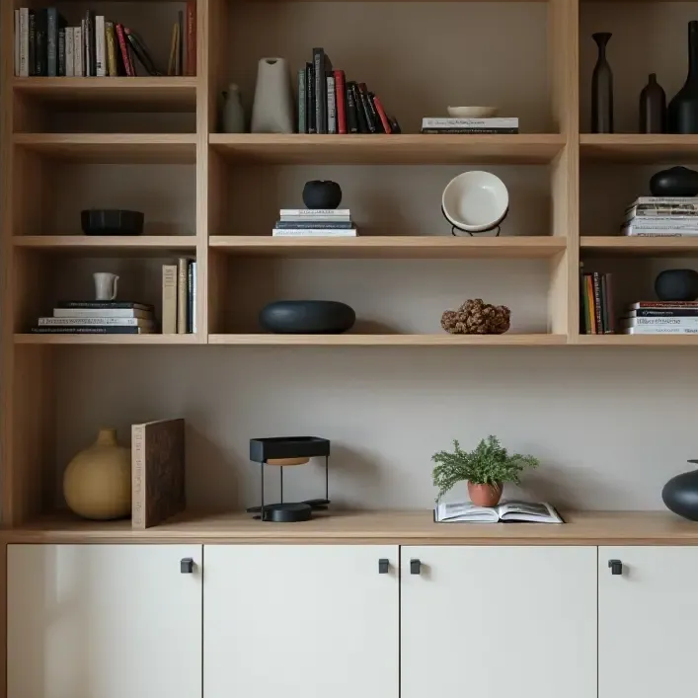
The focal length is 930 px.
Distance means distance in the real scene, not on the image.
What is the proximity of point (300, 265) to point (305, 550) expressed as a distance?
1.00m

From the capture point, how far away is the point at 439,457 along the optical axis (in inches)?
120

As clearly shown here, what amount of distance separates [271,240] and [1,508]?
46.4 inches

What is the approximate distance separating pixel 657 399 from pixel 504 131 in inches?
41.7

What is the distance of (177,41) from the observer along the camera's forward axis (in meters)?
3.02

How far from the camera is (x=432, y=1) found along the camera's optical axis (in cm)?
322

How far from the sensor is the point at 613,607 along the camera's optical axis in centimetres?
278

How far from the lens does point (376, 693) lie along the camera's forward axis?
282cm

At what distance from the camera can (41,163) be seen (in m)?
3.21

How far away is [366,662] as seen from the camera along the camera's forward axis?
2820 millimetres

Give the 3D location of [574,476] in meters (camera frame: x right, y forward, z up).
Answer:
(0.78, 3.18, -0.44)

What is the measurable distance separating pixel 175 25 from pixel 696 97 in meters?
1.71

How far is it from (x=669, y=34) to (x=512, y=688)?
2236 millimetres

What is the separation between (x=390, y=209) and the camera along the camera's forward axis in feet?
10.6

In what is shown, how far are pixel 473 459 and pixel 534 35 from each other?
148cm

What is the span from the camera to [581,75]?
316 cm

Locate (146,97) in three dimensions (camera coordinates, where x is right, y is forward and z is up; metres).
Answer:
(-0.65, 3.06, 0.81)

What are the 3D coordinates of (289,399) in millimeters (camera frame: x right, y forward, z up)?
(-205, 3250, -175)
